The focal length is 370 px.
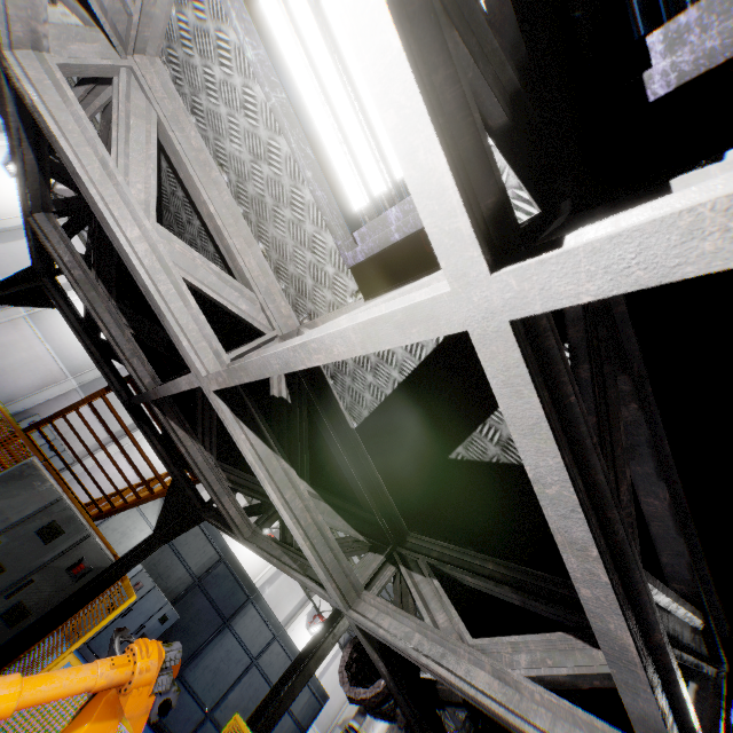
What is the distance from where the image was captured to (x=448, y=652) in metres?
2.16

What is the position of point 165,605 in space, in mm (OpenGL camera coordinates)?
(-6376, -7574, -11625)

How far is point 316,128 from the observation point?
1442 mm

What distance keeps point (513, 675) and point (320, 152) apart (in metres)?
2.63

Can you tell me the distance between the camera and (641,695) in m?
1.04

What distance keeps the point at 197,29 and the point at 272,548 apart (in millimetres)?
4239

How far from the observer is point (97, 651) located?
34.3 feet

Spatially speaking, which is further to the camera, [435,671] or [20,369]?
[20,369]

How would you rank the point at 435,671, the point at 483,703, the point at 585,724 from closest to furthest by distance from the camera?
the point at 585,724 < the point at 483,703 < the point at 435,671

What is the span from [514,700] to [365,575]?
130cm

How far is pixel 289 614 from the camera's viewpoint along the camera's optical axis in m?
24.6

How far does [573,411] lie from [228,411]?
2.00 metres

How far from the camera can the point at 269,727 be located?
833cm

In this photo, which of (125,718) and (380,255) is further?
(125,718)

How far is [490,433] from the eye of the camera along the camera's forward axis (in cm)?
204

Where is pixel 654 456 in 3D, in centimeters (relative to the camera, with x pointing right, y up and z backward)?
(102, -32, -130)

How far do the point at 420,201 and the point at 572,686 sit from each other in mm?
2355

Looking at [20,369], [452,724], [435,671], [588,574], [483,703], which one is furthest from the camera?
[452,724]

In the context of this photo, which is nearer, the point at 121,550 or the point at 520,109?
the point at 520,109

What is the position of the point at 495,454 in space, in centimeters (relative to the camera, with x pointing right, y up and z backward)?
(73, -50, -209)

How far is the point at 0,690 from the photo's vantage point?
1896 millimetres

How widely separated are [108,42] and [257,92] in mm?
1095

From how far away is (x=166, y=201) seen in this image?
3.21 metres
